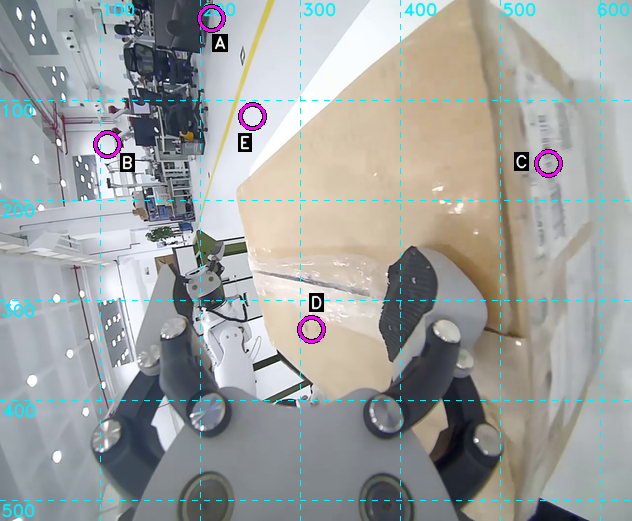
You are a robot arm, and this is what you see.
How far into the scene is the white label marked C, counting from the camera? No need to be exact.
4 in
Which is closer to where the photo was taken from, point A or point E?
Point E
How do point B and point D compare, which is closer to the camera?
Point D
